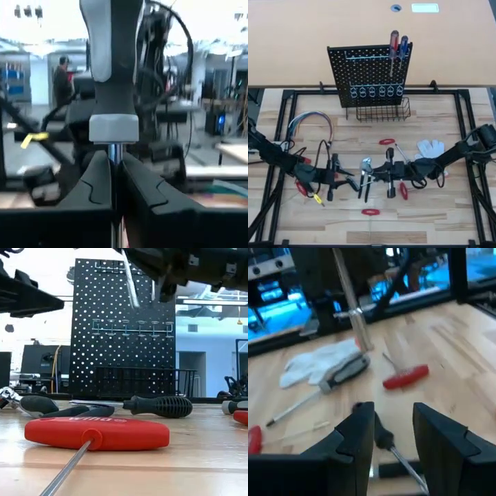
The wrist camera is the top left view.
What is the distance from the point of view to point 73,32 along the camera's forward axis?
13.031 ft

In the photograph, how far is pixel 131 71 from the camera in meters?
0.092

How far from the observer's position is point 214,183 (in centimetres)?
56.3

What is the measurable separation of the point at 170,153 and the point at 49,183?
14.0cm

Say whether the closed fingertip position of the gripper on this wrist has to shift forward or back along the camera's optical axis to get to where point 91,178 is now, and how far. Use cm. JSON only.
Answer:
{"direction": "back", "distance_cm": 3.5}

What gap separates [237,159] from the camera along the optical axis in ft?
3.120

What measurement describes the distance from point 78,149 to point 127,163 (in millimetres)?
169

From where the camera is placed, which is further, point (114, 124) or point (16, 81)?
point (16, 81)

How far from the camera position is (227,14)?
4345mm

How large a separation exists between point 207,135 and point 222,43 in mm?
1789

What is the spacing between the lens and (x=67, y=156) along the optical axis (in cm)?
50.2

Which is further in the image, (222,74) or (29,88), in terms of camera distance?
(222,74)

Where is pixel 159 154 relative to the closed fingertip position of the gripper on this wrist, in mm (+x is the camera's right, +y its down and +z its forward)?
(40, 14, 138)

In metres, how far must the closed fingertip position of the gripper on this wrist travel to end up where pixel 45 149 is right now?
0.418

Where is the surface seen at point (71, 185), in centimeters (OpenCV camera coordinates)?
(-5.6, 6.5, 23.0)

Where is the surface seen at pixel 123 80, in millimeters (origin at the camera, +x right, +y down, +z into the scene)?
(0, -17, 91)

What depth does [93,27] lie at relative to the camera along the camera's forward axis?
0.291 feet

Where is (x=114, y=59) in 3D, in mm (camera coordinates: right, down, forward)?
(-4, -26, 89)

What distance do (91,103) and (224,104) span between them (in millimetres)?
4711

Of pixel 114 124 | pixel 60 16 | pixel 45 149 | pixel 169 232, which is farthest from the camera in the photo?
pixel 60 16

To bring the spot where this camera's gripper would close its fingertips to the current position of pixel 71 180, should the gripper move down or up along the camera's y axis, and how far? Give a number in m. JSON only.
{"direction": "down", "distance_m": 0.041}

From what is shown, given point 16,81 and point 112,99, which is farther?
point 16,81

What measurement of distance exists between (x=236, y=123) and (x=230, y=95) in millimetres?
545

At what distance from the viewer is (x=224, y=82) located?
452.7 centimetres

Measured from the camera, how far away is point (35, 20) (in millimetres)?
3738

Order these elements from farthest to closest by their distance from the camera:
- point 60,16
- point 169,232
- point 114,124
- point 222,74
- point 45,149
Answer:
point 222,74, point 60,16, point 45,149, point 114,124, point 169,232

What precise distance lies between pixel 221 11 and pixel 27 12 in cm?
352.6
